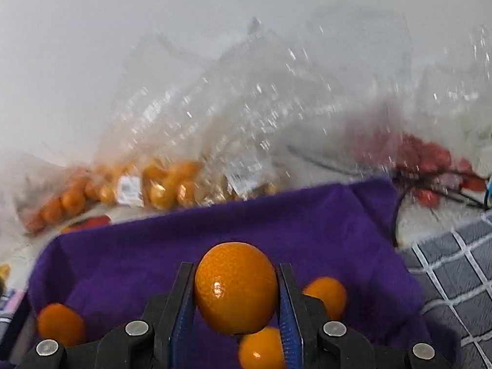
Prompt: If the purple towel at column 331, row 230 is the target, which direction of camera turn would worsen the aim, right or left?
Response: Left.

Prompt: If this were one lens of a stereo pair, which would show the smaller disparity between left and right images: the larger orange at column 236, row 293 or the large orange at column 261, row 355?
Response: The large orange.

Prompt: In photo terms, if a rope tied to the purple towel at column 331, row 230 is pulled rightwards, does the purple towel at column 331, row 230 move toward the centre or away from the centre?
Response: Away from the centre.

